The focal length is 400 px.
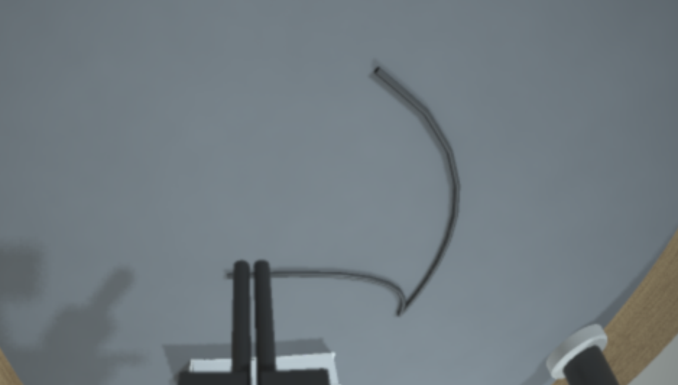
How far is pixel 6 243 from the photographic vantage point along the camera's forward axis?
20.2cm

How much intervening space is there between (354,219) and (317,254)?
0.04 meters

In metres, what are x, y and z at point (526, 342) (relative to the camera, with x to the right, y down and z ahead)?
(0.220, 0.157, 0.404)

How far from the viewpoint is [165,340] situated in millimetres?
285

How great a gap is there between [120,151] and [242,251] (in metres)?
0.10

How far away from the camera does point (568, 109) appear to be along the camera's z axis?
0.24 meters

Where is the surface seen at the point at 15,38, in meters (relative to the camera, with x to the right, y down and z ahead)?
(-0.152, -0.083, 0.143)

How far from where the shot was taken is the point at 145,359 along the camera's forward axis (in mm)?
295

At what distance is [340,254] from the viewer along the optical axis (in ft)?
0.88

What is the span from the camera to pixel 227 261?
251 mm

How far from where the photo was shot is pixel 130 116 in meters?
0.18

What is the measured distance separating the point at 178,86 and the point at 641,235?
43.7 cm

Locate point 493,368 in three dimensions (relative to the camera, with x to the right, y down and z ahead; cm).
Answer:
(19.1, 19.5, 42.2)

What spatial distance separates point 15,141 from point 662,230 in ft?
1.88

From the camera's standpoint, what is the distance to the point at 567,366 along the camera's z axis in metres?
0.42

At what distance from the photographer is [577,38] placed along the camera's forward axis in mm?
213
